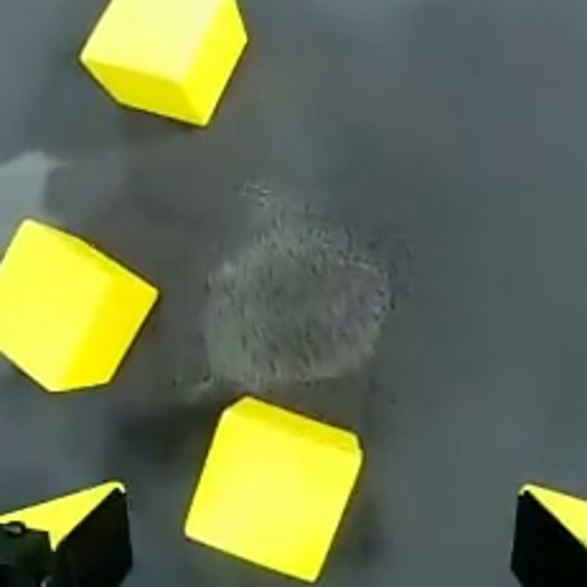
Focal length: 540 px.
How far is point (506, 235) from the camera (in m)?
0.138
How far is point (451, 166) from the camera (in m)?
0.140
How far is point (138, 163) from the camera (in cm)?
14.3
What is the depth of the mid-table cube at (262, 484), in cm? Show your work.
True size ≈ 3.1 cm
Edges: (205, 464), (344, 513)
Size in the image = √((344 - 205)² + (513 - 464)²) = 147 px
Distance = focal length × true size / size in the image = 540 × 3.1 / 147 = 11.4 cm
